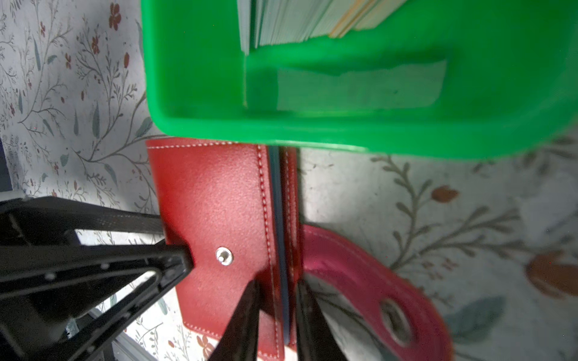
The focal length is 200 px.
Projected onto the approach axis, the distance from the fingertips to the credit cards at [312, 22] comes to 1.7 centimetres.
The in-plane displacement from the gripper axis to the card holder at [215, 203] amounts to 2.7 centimetres to the left and 3.7 centimetres up.
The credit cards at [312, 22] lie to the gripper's right.
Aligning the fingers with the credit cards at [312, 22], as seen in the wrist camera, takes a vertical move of 10.0 centimetres up.
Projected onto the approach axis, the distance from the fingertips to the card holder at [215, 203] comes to 1.4 centimetres.
